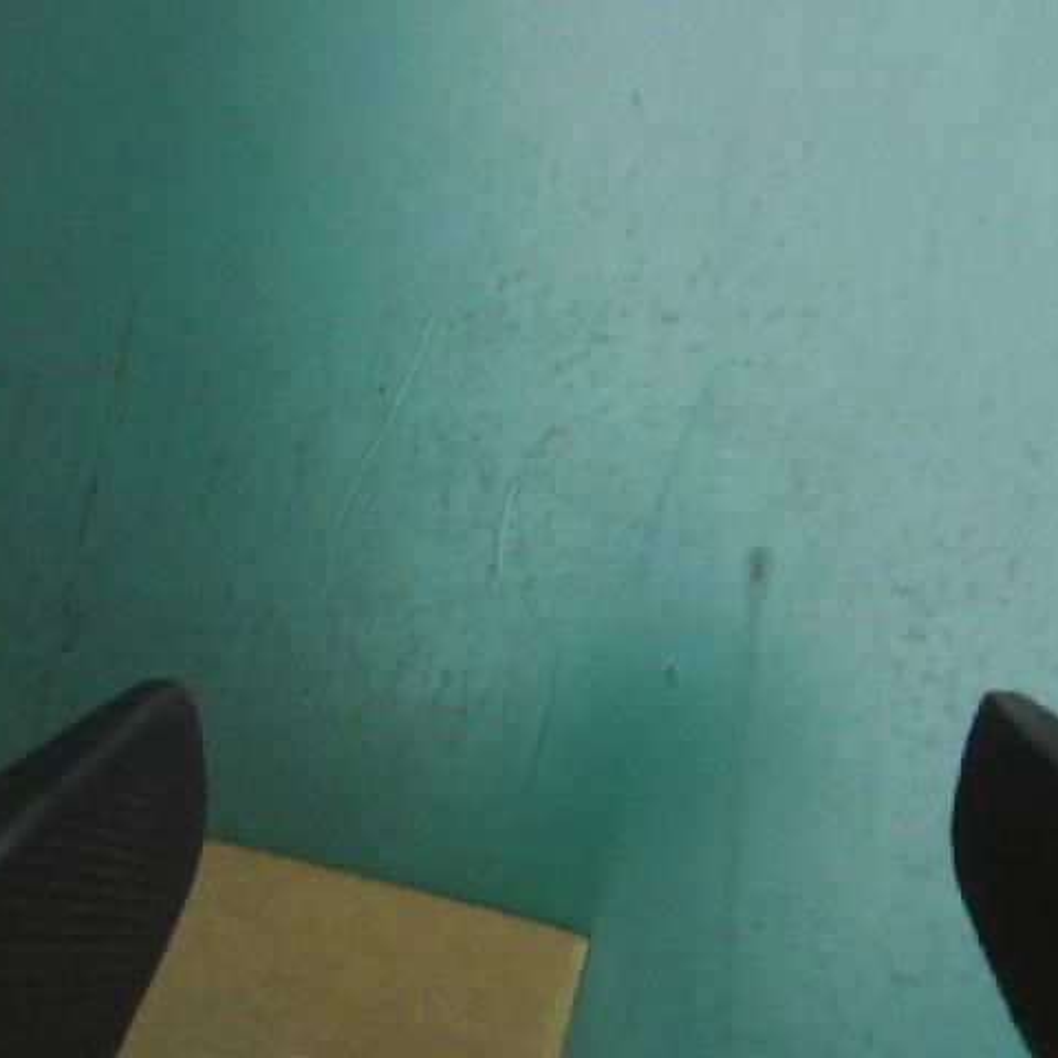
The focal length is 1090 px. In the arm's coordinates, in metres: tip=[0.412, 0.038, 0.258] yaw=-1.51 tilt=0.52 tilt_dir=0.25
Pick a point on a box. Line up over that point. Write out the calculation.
Box: pixel (355, 959)
Going straight down, the gripper lands at: (639, 689)
Error right in the image ≈ -0.074 m
Error up in the image ≈ -0.072 m
Image right, in the arm's axes = (cos(yaw), sin(yaw)) = (cos(-1.51), sin(-1.51)) = (0.061, -0.998)
Image up, in the arm's axes = (-sin(yaw), cos(yaw)) = (0.998, 0.061)
Move = error right × image right + error up × image up = -0.074 × (0.061, -0.998) + (-0.072) × (0.998, 0.061) = (-0.076, 0.069) m
Goal = tip + move = (0.412, 0.038) + (-0.076, 0.069) = (0.336, 0.107) m
Distance to move = √((-0.076)² + 0.069²) = 0.103 m
Lined up to begin with (within 0.02 m)? 0.103 ≥ 0.02, so no
